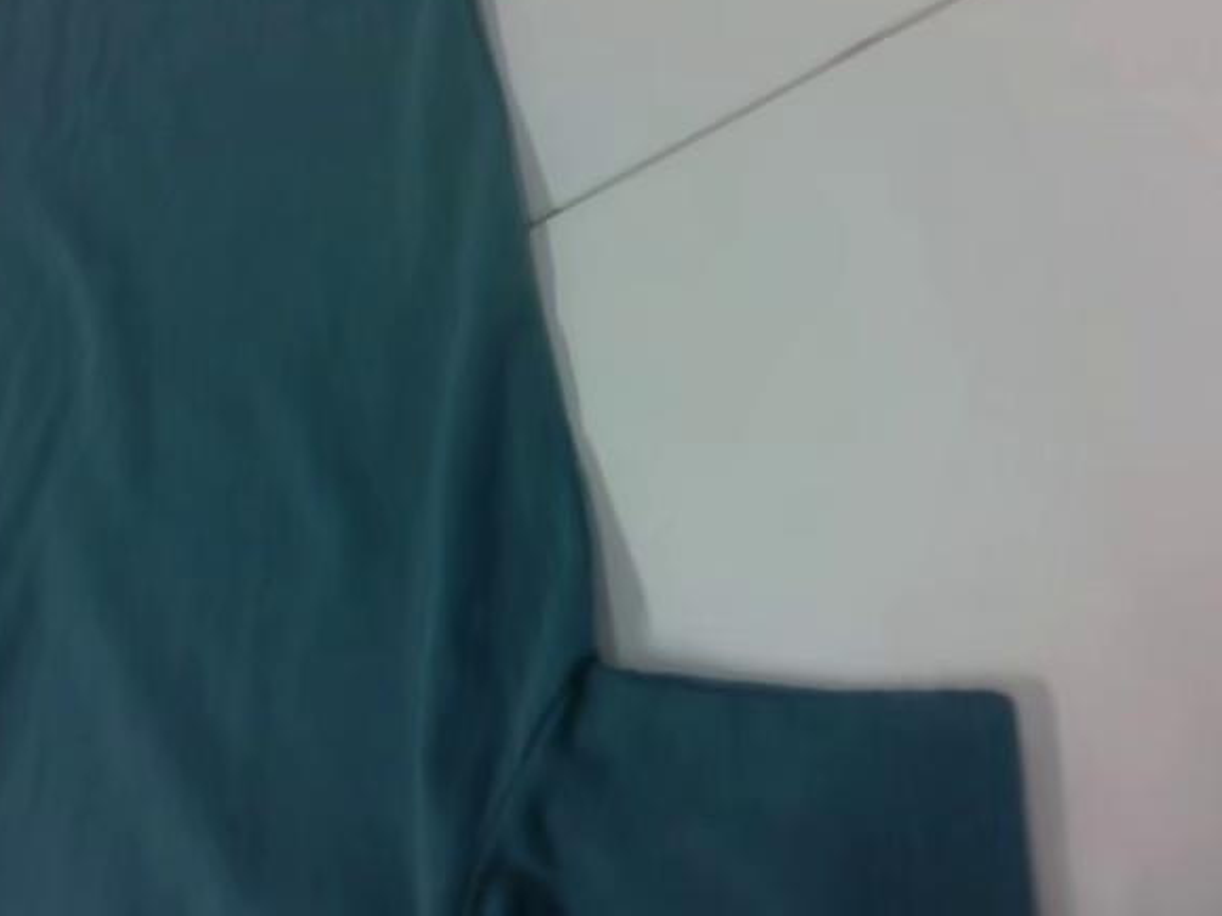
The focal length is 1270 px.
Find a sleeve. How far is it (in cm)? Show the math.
Position in the image: (665, 798)
Opposite edges: (513, 790), (1020, 790)
Size in the image = 1020 − 513 = 507 px
Physical size ≈ 9.3 cm
Distance from the camera = focal length × physical size ÷ size in the image = 1270 × 9.3 ÷ 507 = 23.3 cm
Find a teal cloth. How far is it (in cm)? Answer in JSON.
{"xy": [235, 573], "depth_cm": 31.3}
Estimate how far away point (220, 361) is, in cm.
35.4
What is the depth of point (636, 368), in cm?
28.7
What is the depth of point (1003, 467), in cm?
23.6
